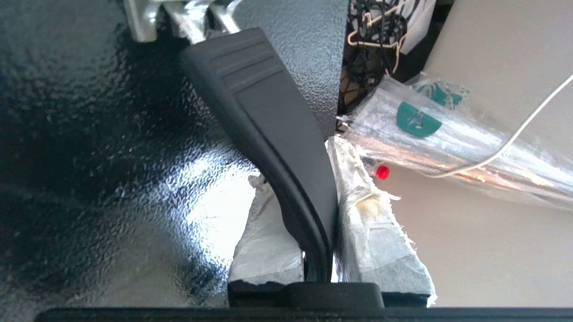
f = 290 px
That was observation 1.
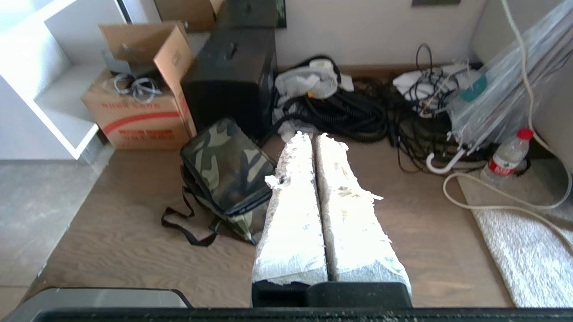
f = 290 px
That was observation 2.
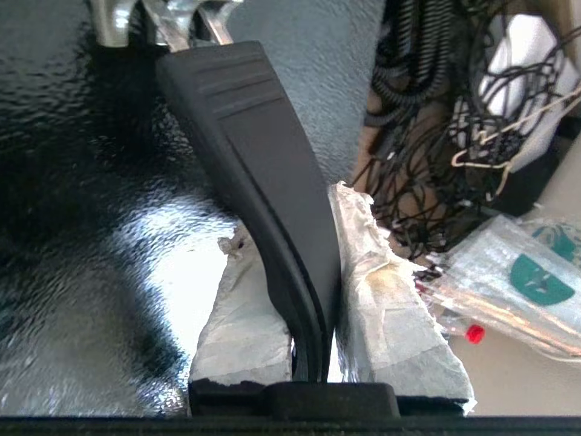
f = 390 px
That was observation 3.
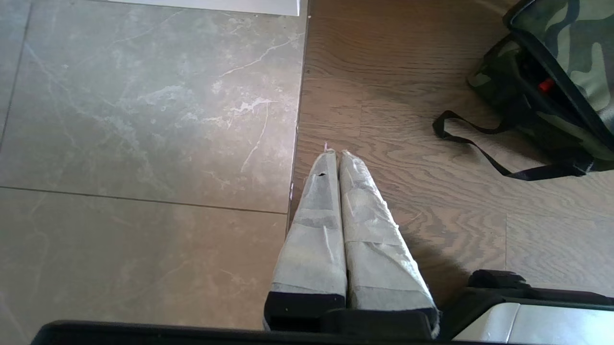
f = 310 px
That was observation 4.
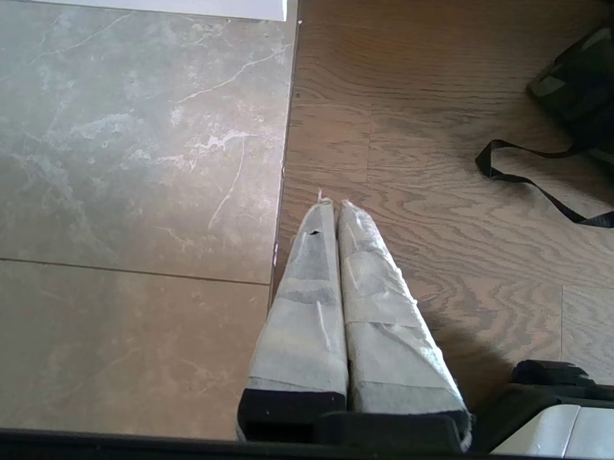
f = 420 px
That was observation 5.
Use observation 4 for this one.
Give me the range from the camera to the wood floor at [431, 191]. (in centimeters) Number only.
62.0

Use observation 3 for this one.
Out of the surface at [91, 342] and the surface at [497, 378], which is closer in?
surface at [91, 342]

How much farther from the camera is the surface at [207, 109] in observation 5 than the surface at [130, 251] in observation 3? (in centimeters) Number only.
36.7

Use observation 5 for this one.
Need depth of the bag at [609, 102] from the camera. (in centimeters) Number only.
54.1

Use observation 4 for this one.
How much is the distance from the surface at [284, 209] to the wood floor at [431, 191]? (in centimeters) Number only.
29.7

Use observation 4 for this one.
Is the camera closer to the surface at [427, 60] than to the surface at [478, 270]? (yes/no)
No

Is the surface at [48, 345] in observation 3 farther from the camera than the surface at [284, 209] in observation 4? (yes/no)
No

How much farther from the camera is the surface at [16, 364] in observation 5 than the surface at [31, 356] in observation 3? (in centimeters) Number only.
32.9

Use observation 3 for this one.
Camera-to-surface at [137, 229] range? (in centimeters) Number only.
27.4

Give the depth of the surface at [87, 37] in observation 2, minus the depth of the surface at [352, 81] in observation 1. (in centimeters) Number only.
42.8

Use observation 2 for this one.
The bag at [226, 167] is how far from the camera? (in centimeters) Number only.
75.9

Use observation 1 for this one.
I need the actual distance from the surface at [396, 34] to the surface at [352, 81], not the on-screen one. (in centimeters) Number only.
17.9

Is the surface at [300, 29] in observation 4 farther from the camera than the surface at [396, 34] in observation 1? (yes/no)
No

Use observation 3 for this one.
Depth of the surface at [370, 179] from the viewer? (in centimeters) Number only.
69.2

